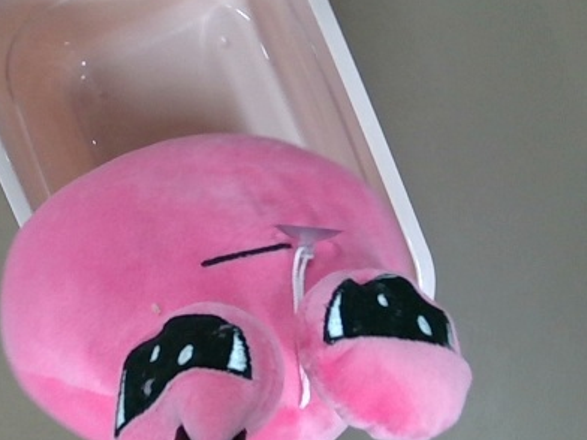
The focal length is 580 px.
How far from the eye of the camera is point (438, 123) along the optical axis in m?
0.53

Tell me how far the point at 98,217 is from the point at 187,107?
1.013 ft

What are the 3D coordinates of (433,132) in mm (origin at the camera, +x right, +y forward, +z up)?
(123, 526, 77)

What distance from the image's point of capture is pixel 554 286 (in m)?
0.54

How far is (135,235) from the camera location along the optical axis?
0.684 feet

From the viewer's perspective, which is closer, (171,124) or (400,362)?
(400,362)

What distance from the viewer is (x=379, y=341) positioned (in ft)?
0.54

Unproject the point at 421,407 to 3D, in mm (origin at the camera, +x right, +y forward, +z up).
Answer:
(35, 159, -52)

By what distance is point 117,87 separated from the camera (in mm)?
502

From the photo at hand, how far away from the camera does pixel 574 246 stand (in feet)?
1.77

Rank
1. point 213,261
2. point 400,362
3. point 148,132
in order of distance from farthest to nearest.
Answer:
point 148,132 → point 213,261 → point 400,362

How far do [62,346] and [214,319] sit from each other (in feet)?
0.22

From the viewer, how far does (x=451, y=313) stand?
0.53 m

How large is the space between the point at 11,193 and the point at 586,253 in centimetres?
48.1

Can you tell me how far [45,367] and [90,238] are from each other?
4.9 centimetres

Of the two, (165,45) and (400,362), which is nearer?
(400,362)

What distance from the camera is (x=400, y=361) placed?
0.16m

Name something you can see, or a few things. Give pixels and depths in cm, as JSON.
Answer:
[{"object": "toy", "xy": [201, 304], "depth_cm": 17.5}, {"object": "open tub", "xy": [154, 23], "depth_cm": 50.3}]
